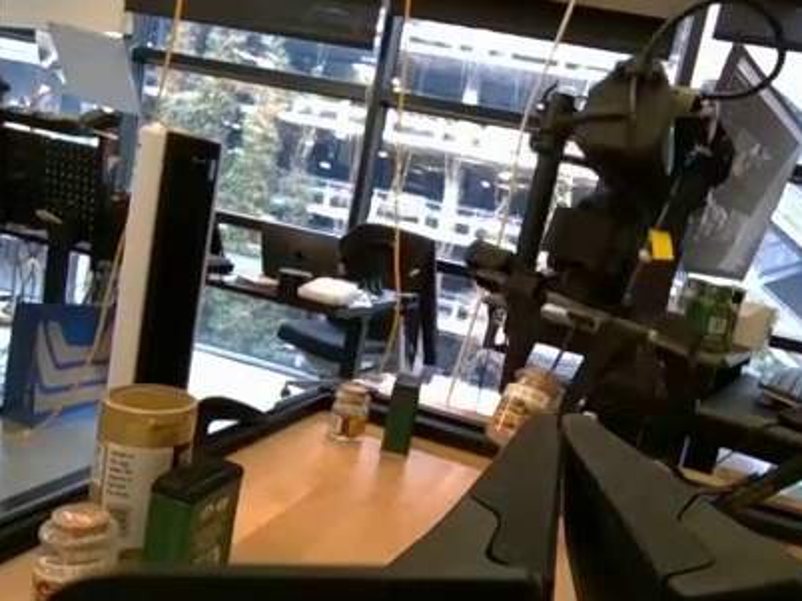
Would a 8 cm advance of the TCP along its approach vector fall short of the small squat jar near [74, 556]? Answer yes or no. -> yes
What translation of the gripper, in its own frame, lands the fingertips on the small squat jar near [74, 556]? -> It's 24.2 cm left, 18.7 cm down and 20.1 cm forward in the gripper's frame.
